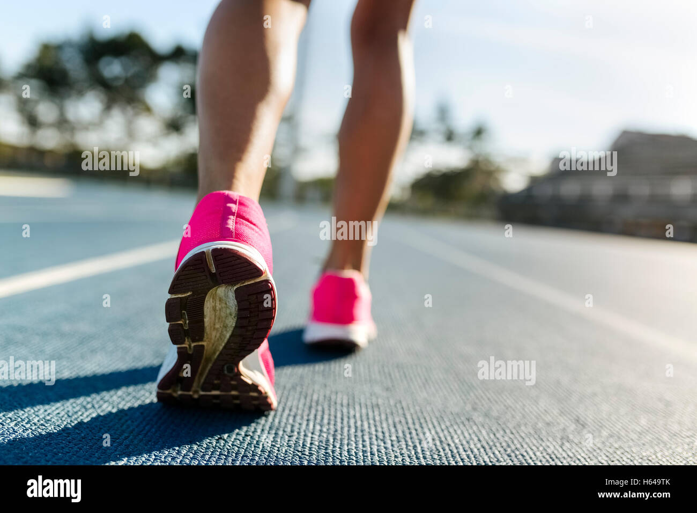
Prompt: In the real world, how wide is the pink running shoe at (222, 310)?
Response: 4 in

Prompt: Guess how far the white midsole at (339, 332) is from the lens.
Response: 36 in

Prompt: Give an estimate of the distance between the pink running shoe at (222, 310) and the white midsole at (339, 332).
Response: 10 in

